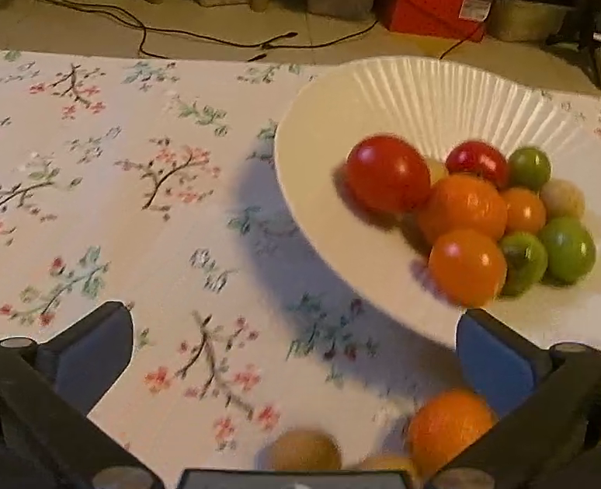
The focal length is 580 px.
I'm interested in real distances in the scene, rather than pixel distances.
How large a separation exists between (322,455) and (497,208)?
5.34 inches

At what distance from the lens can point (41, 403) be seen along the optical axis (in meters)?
0.08

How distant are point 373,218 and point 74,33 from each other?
3.055 feet

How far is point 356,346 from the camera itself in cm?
24.2

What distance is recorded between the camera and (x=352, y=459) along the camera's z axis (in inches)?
8.24

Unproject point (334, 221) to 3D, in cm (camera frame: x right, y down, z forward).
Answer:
(1.4, -1.0, 24.6)

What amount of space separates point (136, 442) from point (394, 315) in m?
0.10

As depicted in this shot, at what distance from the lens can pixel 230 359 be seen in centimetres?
23.1

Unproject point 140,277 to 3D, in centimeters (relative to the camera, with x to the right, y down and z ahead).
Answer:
(-7.0, 1.5, 24.7)

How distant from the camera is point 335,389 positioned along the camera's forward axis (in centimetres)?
22.8

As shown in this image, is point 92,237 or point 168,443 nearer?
point 168,443

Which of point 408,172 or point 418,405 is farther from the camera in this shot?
point 408,172

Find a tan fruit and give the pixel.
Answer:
(304, 449)

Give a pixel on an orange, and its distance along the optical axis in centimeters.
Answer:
(446, 427), 19.1 centimeters

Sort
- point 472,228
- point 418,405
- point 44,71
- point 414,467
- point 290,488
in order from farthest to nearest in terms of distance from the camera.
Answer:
point 44,71 → point 472,228 → point 418,405 → point 414,467 → point 290,488

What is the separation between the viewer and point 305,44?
106.5 centimetres

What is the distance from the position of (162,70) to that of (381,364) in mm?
236

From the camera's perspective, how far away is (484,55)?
44.96 inches

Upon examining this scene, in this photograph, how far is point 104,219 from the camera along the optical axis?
0.867 feet
